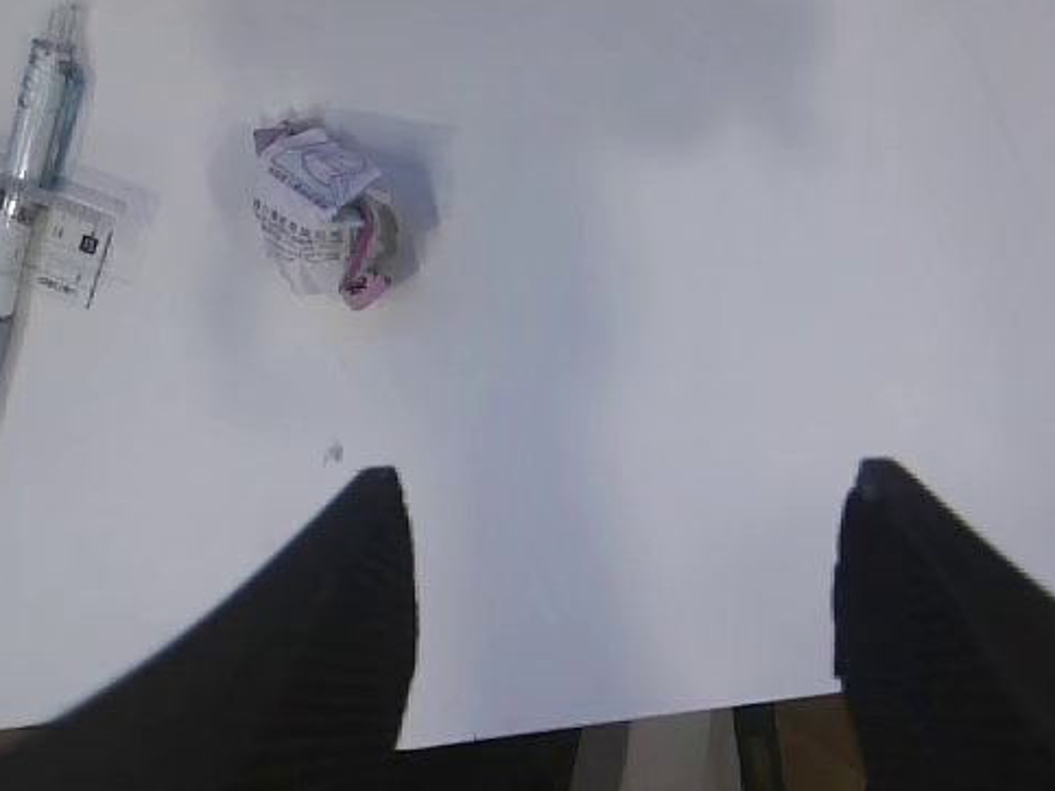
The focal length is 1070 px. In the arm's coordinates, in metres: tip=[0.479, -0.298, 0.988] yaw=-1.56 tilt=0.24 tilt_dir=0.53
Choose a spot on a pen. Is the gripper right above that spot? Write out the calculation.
Pen: at (51, 86)
Where the gripper would land: (685, 214)
Gap right in the image ≈ -0.186 m
Gap up in the image ≈ 0.036 m
Image right, in the arm's axes = (cos(yaw), sin(yaw)) = (cos(-1.56), sin(-1.56)) = (0.011, -1.000)
Image up, in the arm's axes = (-sin(yaw), cos(yaw)) = (1.000, 0.011)
Move = gap right × image right + gap up × image up = -0.186 × (0.011, -1.000) + 0.036 × (1.000, 0.011) = (0.034, 0.186) m
Target = tip + move = (0.479, -0.298) + (0.034, 0.186) = (0.513, -0.112) m
Length of the move = √(0.034² + 0.186²) = 0.189 m
Lined up (within 0.02 m)? 0.189 ≥ 0.02, so no
